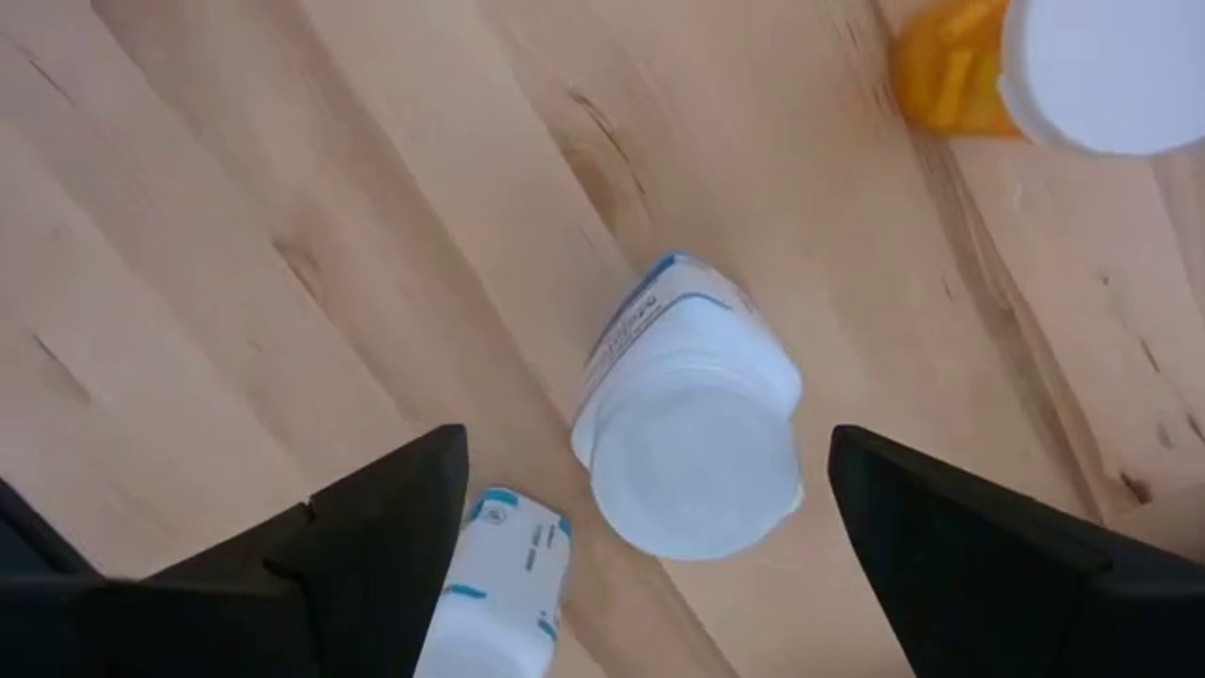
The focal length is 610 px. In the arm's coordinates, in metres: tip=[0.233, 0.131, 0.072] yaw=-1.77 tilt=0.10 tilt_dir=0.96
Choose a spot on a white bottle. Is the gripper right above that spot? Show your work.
White bottle: pixel (695, 443)
Going straight down, the gripper lands at: (658, 429)
Offset right in the picture ≈ 0.007 m
Offset up in the picture ≈ -0.003 m
Picture right, in the arm's axes = (cos(yaw), sin(yaw)) = (cos(-1.77), sin(-1.77)) = (-0.198, -0.980)
Picture up, in the arm's axes = (-sin(yaw), cos(yaw)) = (0.980, -0.198)
Move = offset right * picture right + offset up * picture up = 0.007 * (-0.198, -0.980) + (-0.003) * (0.980, -0.198) = (-0.004, -0.006) m
Target = tip + move = (0.233, 0.131) + (-0.004, -0.006) = (0.229, 0.125) m
Length of the move = sqrt((-0.004)^2 + (-0.006)^2) = 0.007 m
Lined up (within 0.02 m)? 0.007 < 0.02, so yes
